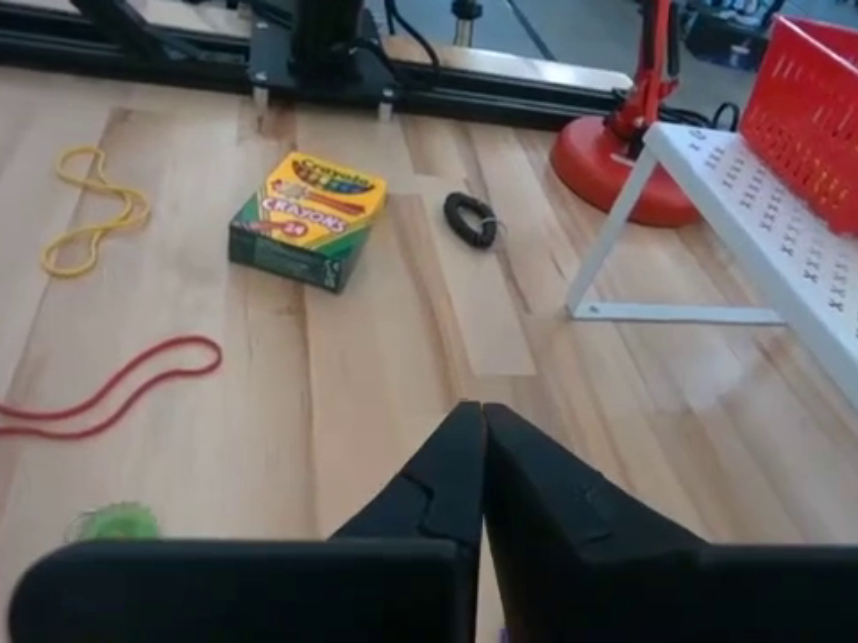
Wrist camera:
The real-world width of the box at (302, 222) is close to 8 cm.
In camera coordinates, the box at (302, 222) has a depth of 35 cm.
